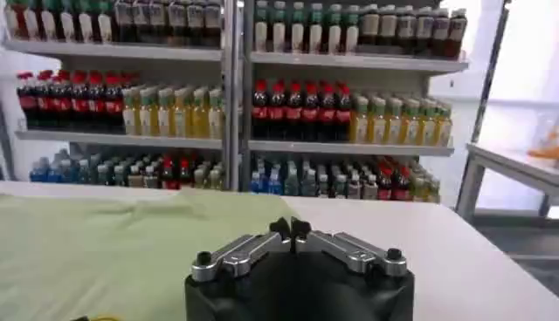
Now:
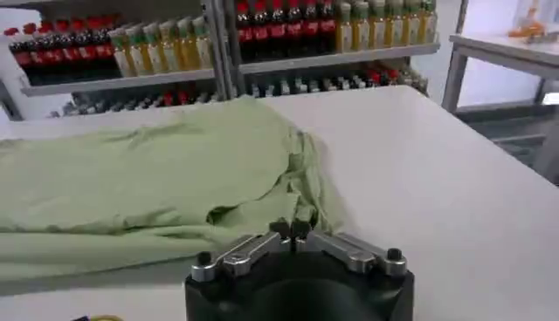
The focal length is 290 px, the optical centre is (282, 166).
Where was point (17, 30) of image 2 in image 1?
[31, 75]
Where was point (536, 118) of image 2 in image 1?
[542, 230]
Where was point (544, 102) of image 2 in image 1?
[549, 216]
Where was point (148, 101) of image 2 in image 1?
[146, 161]
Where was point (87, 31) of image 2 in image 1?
[102, 86]
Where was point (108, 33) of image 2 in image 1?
[122, 91]
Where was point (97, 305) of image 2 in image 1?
out of view
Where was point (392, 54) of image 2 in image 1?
[405, 151]
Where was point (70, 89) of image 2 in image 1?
[67, 138]
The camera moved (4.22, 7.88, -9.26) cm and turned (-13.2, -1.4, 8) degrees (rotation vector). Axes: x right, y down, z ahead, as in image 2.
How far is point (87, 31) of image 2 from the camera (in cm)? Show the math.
In image 1: (102, 86)
Lens distortion: small
With the camera's turn undone = (102, 86) rotated by (13.2, 1.4, -8) degrees = (82, 39)
Shift in y = 39 - 31 = 8 px, too small to triangulate
Depth: about 121.8 cm
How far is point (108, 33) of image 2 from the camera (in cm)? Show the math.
In image 1: (122, 91)
Lens distortion: small
With the camera's turn undone = (122, 91) rotated by (13.2, 1.4, -8) degrees = (104, 41)
Shift in y = 41 - 33 = 8 px, too small to triangulate
Depth: about 121.3 cm
